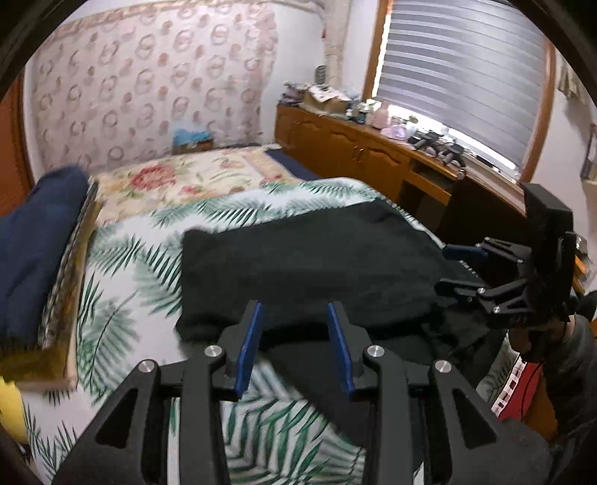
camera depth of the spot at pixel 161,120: 57.1 in
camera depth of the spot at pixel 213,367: 2.7 in
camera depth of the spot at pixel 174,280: 9.3 in
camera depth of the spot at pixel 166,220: 12.3 in
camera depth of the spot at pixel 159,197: 33.0 in
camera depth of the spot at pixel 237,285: 9.4 in
